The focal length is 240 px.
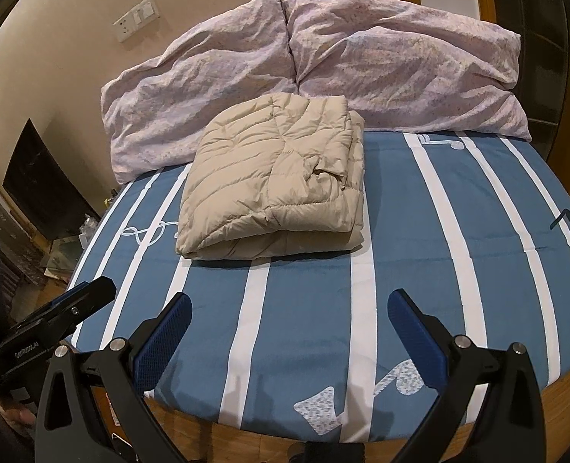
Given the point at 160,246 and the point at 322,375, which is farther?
the point at 160,246

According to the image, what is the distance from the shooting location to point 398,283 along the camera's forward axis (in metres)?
0.24

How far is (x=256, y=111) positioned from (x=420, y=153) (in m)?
0.31

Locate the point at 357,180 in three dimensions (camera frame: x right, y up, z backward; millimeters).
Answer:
(92, 64, -281)

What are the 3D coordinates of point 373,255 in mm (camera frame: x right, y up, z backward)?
(109, -30, -272)

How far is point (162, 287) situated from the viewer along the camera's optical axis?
33.0 centimetres

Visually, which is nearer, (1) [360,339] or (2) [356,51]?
(1) [360,339]

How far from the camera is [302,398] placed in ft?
0.63

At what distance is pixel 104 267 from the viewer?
40.7cm

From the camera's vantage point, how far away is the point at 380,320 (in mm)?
222

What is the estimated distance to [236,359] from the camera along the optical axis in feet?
0.77

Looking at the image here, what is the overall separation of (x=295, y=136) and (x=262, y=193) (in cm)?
12.5

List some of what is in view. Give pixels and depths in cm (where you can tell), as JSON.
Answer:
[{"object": "jacket", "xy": [272, 183], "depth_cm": 26.7}, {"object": "dark cabinet", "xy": [42, 190]}]

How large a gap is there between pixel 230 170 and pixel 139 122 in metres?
0.46

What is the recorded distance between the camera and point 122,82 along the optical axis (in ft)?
1.50

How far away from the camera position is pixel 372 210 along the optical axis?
1.035 feet

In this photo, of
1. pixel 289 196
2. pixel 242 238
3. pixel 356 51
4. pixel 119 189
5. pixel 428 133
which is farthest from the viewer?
pixel 119 189

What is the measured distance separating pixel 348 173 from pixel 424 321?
23.3 centimetres
